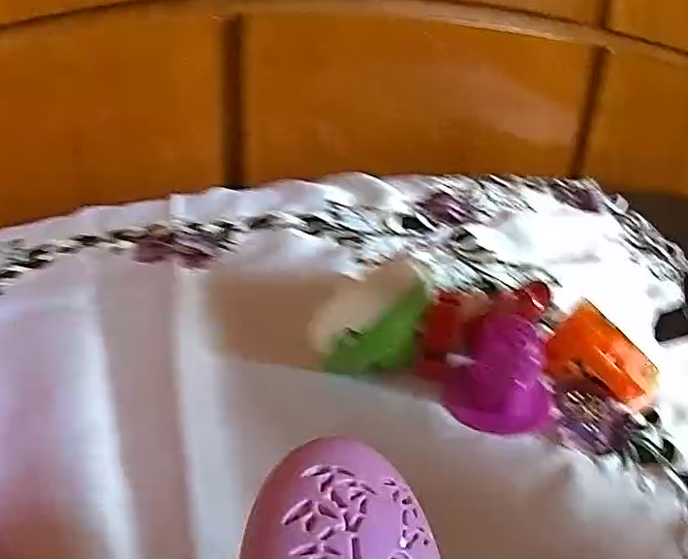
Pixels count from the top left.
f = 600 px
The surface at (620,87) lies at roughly 61.8 centimetres from the camera.
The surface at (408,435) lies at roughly 25.8 centimetres from the camera.
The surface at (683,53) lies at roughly 62.0 centimetres from the camera.
